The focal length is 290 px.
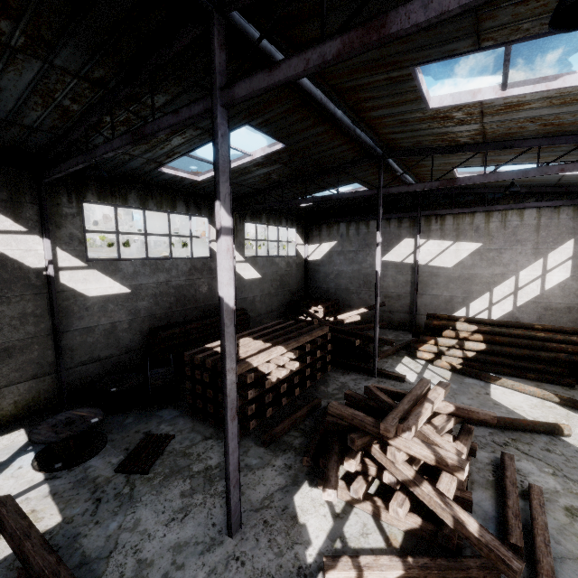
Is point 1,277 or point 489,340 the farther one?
point 489,340

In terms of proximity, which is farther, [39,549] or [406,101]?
[406,101]

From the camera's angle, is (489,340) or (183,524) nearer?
(183,524)

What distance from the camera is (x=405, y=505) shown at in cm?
534

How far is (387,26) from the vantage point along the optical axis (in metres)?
2.95

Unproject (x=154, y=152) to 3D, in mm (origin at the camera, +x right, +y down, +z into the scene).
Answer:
(-4177, -4261, 9000)

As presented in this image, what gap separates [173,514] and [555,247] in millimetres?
18687

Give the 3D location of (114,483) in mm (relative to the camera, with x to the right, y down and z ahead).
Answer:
(-3871, 4312, 6402)

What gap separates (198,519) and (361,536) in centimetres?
305

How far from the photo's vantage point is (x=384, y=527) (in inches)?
209

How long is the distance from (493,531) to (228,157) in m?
7.99

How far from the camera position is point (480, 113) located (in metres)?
7.12

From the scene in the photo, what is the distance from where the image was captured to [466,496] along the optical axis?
5.19 m

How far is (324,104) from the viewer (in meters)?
6.94

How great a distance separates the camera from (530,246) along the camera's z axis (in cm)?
1469

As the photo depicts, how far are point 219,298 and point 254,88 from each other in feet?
10.0

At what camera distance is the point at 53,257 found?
30.4 feet

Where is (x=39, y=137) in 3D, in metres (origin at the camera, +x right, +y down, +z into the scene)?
(-6.52, -3.95, 7.54)

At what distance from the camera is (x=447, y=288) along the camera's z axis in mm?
16984

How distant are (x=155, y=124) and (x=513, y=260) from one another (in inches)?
683

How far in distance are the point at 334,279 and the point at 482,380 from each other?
11.4 meters

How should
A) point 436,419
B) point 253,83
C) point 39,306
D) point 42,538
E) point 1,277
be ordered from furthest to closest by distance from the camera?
1. point 39,306
2. point 1,277
3. point 436,419
4. point 42,538
5. point 253,83

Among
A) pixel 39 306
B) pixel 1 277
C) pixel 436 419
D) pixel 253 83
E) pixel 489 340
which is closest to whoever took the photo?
pixel 253 83
